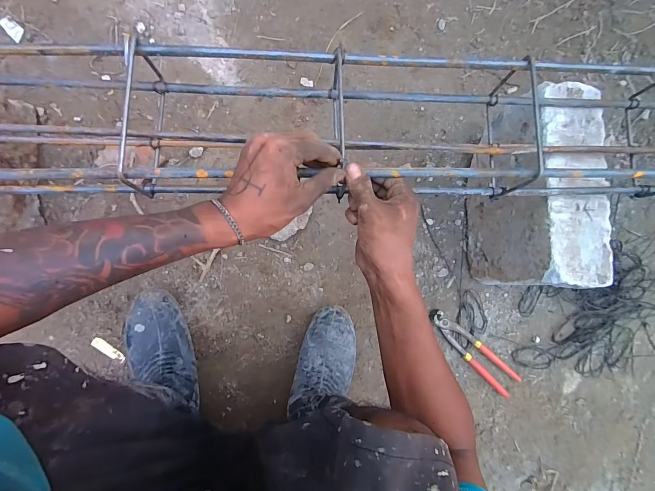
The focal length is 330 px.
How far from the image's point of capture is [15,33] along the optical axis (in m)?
0.57

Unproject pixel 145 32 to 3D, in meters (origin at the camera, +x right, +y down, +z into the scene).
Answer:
(-0.326, -0.380, 0.599)

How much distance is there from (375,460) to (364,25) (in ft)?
2.34

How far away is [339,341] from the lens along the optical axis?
1.916ft

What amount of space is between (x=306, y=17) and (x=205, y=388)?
27.91 inches

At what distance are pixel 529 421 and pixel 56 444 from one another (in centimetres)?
76.7

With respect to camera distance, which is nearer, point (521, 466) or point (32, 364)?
point (32, 364)

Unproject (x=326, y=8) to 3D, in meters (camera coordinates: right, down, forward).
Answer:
(-0.001, -0.451, 0.637)

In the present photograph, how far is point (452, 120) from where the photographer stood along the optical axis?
0.67 m

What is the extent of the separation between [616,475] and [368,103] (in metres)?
0.91

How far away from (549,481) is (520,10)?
956mm

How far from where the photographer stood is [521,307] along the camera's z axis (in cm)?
66.4

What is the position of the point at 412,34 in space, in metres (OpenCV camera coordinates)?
(0.168, -0.415, 0.660)

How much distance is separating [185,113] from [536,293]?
2.465 ft

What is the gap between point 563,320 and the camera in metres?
0.67

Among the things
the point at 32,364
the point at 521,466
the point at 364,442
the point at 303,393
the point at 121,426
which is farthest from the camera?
the point at 521,466

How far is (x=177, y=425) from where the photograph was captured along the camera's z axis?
322 millimetres

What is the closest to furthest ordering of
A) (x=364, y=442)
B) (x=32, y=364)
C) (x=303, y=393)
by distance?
1. (x=364, y=442)
2. (x=32, y=364)
3. (x=303, y=393)

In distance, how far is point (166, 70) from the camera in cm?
60.2

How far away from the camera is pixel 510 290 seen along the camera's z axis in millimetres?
659

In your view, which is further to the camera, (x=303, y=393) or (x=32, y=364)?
(x=303, y=393)

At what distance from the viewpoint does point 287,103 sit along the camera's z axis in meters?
0.62
